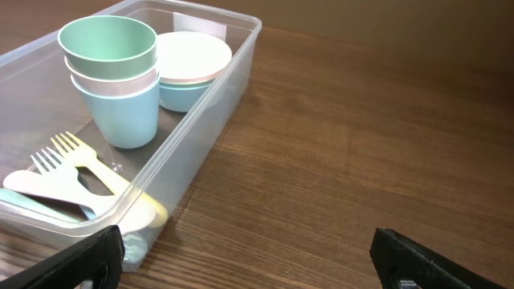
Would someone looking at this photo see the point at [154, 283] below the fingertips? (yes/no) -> yes
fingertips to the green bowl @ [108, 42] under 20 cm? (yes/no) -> no
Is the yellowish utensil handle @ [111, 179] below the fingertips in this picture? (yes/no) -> no
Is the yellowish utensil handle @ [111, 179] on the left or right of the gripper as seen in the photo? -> left
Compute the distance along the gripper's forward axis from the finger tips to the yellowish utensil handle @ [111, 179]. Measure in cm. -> roughly 15.3 cm
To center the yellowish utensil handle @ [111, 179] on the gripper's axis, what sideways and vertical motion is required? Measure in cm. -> left 14.7 cm, down 7.2 cm
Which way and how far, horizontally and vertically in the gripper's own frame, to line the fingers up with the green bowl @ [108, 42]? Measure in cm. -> left 14.7 cm, up 5.5 cm
